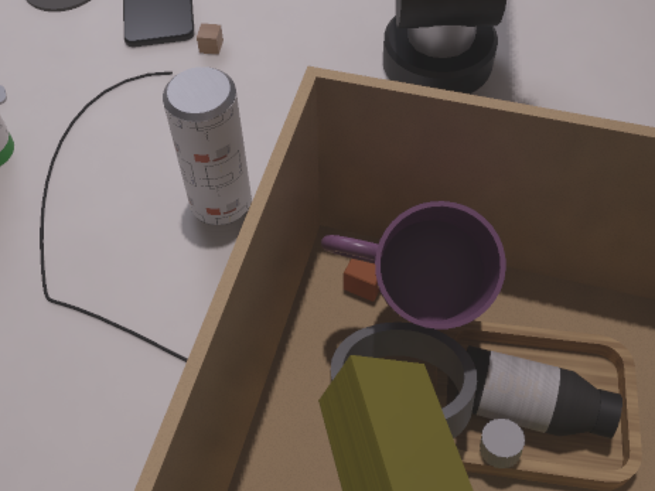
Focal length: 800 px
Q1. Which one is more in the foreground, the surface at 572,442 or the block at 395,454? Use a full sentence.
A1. Of the surface at 572,442 and the block at 395,454, the camera is closer to the block at 395,454.

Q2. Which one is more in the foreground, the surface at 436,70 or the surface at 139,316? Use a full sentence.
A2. Of the surface at 436,70 and the surface at 139,316, the camera is closer to the surface at 139,316.

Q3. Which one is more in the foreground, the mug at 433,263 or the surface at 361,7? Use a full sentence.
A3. Of the mug at 433,263 and the surface at 361,7, the camera is closer to the mug at 433,263.

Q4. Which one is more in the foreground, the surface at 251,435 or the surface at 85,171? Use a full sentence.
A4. Of the surface at 251,435 and the surface at 85,171, the camera is closer to the surface at 251,435.

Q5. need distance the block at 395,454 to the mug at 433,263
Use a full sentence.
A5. The 3D distance between the block at 395,454 and the mug at 433,263 comes to 20.5 centimeters.

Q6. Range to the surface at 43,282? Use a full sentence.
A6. The depth of the surface at 43,282 is 63.2 centimeters.

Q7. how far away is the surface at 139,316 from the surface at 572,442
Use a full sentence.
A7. distance from the surface at 572,442 to the surface at 139,316 is roughly 32.9 centimeters

